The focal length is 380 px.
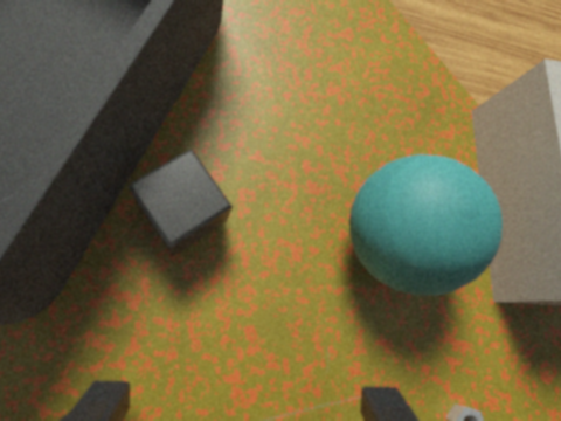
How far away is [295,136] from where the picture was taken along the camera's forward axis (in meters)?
0.143

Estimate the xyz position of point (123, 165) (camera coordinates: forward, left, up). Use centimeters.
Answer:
(11.3, 4.8, 1.4)

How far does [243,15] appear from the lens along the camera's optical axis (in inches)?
5.95

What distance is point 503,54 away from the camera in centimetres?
17.7

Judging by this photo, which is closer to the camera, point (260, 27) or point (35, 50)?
point (35, 50)

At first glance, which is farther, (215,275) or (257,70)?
(257,70)

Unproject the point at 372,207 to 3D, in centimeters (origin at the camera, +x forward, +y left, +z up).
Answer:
(10.9, -2.6, 0.1)

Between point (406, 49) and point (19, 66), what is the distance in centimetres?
14.8

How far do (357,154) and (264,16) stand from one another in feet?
0.221

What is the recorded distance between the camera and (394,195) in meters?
0.105

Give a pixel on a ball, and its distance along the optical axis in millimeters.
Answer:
[426, 225], 100 millimeters

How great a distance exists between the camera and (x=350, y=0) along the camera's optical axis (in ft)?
0.541

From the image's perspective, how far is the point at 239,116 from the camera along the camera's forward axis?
0.458 ft

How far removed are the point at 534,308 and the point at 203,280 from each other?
12.2 centimetres

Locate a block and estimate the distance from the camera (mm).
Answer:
[181,201], 106 mm

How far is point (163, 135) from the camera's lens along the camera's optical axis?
13.1 centimetres

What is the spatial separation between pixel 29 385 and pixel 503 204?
165mm

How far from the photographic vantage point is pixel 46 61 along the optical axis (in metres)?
0.125
